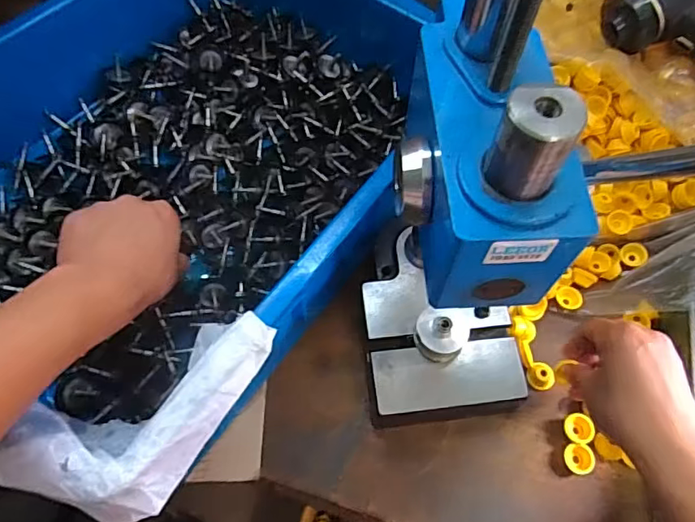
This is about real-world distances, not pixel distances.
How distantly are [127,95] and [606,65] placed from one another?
482mm

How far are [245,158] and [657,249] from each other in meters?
0.42

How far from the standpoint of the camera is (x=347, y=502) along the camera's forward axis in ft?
1.40

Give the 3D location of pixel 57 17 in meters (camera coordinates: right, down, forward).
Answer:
(-0.266, -0.223, 0.508)

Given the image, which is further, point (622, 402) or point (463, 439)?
point (463, 439)

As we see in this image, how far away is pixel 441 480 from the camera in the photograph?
0.43m

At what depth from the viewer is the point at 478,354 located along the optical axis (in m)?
0.43

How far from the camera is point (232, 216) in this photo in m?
0.51

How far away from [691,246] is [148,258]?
47.5 centimetres

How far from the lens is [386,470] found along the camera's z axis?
1.423ft

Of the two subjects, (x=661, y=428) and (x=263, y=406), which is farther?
(x=263, y=406)

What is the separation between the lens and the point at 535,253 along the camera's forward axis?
0.23 m

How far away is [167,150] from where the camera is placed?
21.68 inches

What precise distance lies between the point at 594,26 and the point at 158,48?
18.05 inches

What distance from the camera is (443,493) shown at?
0.43m

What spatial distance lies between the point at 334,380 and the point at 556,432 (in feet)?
0.65

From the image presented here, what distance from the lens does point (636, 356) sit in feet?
1.14

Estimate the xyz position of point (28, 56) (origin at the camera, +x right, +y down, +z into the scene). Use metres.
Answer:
(-0.289, -0.185, 0.504)

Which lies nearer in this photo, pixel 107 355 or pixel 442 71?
pixel 442 71

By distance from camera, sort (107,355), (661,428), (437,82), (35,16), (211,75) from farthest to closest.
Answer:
(211,75) > (35,16) > (107,355) > (661,428) > (437,82)

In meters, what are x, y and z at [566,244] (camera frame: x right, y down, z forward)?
(0.096, -0.007, 0.228)

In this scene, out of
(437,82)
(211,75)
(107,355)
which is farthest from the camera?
(211,75)

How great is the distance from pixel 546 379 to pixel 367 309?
0.17 metres
